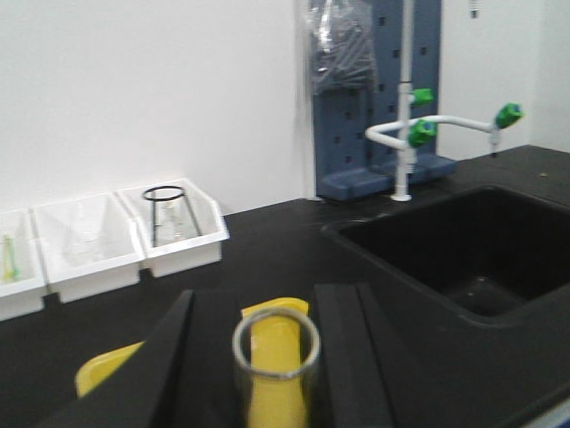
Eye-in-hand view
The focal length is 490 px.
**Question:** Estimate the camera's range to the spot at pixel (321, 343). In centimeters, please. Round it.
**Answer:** The spot at pixel (321, 343) sits about 10 centimeters away.

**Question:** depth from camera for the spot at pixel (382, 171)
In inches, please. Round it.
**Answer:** Looks like 51 inches.

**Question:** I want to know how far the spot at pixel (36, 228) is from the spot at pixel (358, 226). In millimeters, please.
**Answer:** The distance is about 648 millimeters.

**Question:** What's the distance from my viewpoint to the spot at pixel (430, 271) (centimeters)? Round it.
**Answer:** 128 centimeters.

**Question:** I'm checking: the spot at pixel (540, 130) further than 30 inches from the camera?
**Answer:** Yep.

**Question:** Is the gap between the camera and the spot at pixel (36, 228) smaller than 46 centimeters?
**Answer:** Nope.

